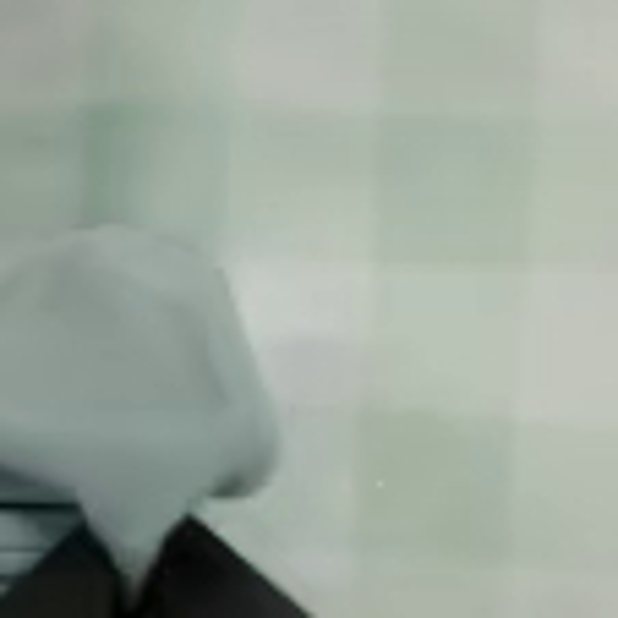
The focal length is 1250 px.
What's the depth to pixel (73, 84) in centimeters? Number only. 28.1
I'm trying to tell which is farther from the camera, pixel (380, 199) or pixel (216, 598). pixel (380, 199)
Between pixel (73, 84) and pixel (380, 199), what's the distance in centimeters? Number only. 7.4
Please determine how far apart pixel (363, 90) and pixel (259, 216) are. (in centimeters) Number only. 3.7
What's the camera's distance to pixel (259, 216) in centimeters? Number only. 28.2
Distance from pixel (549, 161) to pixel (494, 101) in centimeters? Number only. 1.8
